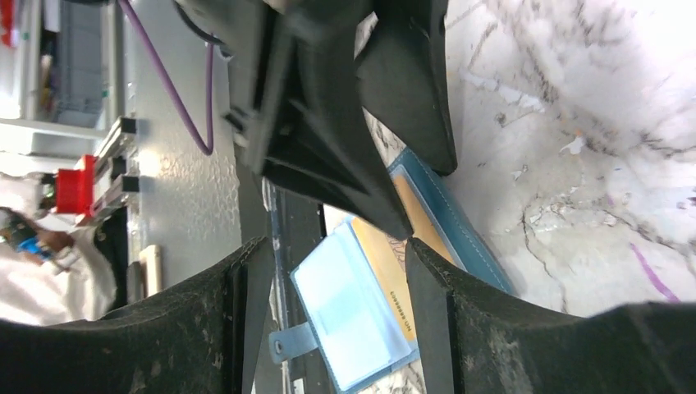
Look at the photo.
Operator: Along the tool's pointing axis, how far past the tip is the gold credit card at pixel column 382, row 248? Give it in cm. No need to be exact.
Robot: Approx. 4 centimetres.
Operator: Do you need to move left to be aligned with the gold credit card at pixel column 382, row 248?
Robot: no
